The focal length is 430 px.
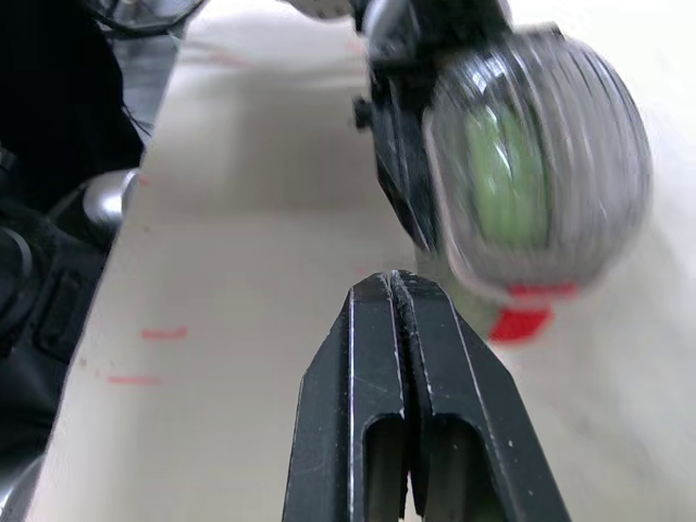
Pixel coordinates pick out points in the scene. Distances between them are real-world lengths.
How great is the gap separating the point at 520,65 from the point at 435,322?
7.3 cm

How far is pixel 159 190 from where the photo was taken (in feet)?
0.758

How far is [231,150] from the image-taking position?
247mm

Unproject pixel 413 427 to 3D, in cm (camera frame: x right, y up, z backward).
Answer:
(0.9, -2.4, -6.0)

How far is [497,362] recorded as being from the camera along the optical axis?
6.6 cm

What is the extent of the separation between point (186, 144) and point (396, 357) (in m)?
0.229

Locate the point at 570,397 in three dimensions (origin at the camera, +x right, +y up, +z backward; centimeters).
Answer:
(8.8, -5.4, -16.7)

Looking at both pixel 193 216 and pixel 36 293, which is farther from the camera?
pixel 36 293

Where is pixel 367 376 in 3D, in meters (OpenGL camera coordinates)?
(0.003, -0.017, -0.061)

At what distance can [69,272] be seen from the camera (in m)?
0.299

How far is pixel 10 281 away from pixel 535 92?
313 millimetres

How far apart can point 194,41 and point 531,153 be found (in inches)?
11.81

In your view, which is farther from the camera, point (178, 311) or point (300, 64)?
point (300, 64)

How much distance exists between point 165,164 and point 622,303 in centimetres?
24.7

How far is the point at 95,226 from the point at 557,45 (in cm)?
36.5

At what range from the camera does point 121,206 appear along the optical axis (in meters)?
0.350

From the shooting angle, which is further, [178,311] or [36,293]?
[36,293]

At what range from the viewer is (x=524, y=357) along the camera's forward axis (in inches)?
6.91

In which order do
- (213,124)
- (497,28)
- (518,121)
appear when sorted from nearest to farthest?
(518,121) → (497,28) → (213,124)

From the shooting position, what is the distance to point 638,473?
153 millimetres

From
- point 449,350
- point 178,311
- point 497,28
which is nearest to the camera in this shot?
point 449,350

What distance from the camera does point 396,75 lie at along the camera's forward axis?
0.492 feet

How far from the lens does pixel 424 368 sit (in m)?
0.062
